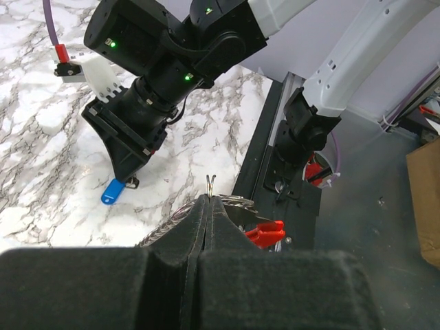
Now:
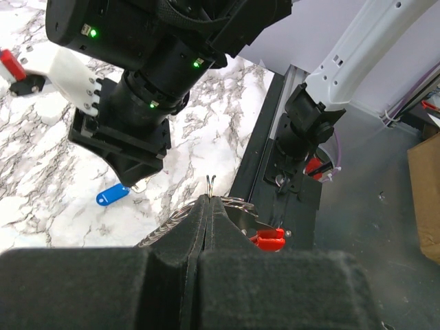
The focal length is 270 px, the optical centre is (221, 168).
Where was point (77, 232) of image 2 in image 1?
[78, 242]
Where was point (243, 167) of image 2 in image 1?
[243, 174]
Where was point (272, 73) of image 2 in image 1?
[270, 81]
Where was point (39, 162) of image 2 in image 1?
[40, 172]
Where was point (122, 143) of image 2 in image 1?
moved
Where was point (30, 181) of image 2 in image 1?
[32, 192]
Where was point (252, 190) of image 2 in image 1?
[252, 197]
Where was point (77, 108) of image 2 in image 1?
moved
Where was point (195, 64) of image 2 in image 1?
moved
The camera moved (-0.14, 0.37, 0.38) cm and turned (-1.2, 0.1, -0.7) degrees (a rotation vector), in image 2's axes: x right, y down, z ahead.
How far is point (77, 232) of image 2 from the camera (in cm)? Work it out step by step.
Same point in image 1: (78, 242)
Lens distortion: small
Without the rotation = (78, 242) rotated by (1.2, -0.1, 0.7) degrees = (77, 234)
Shift in y = 234 − 232 = 2 px, too small to triangulate
Depth by eye ≈ 35.0 cm
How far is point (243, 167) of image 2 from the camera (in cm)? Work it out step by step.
Same point in image 1: (243, 174)
Lens distortion: small
Without the rotation = (243, 174) rotated by (1.2, -0.1, 0.7) degrees = (242, 169)
Shift in y = 169 − 167 = 2 px, too small to triangulate
Depth by eye ≈ 49.5 cm
